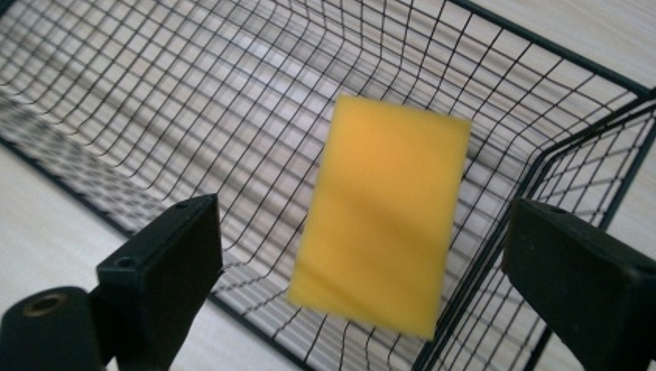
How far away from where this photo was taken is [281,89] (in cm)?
21.4

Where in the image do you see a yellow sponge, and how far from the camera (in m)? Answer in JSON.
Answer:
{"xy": [384, 211], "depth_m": 0.155}

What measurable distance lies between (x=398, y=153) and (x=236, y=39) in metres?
0.139

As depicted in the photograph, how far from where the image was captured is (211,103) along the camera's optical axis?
21.6 cm

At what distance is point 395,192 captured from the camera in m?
0.157

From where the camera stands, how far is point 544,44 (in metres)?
0.132

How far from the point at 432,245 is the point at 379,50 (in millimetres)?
128

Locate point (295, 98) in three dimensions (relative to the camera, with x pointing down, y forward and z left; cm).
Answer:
(-5.4, 21.2, 2.0)

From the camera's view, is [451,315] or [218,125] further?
[218,125]

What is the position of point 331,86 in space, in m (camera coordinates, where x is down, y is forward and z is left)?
(-0.062, 0.211, -0.002)

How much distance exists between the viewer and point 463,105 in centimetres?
20.2

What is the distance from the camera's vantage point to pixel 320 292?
149mm

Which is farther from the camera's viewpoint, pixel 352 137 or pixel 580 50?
pixel 580 50

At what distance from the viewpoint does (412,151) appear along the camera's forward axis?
16.0 cm

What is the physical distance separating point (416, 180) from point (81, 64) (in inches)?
9.31

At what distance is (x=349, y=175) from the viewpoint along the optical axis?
16.1 cm

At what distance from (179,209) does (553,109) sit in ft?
0.690

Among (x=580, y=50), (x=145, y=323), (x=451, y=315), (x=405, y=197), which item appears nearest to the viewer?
(x=145, y=323)
